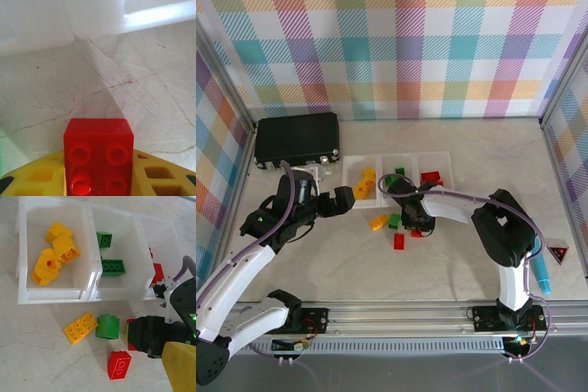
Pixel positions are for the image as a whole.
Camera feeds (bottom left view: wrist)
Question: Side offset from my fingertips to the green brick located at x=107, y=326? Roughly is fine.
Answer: 6 centimeters to the right

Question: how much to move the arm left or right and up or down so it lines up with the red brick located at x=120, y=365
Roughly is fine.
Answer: 8 centimeters to the right and 19 centimeters down

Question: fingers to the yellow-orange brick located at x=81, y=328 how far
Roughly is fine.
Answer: Around 23 centimeters

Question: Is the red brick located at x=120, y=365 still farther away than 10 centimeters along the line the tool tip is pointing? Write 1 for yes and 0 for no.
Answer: 1

